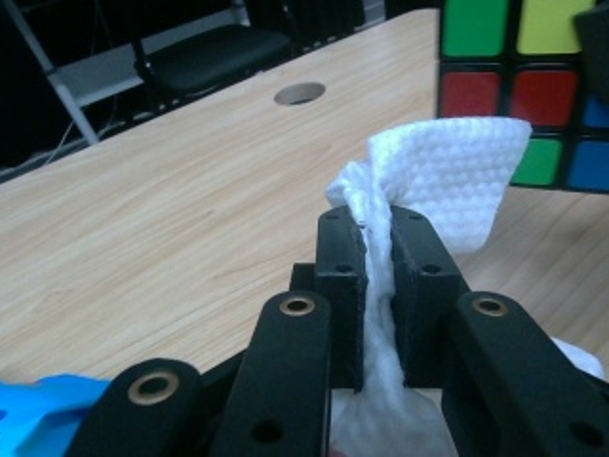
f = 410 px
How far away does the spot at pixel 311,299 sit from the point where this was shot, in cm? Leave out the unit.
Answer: 7.1
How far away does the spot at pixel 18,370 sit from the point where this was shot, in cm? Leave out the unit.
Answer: 20.7
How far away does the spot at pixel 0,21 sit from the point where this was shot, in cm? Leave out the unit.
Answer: 158.3
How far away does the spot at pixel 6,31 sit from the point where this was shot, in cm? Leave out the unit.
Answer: 160.3
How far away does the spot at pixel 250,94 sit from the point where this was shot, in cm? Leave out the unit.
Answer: 41.4
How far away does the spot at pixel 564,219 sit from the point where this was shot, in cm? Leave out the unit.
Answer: 20.3
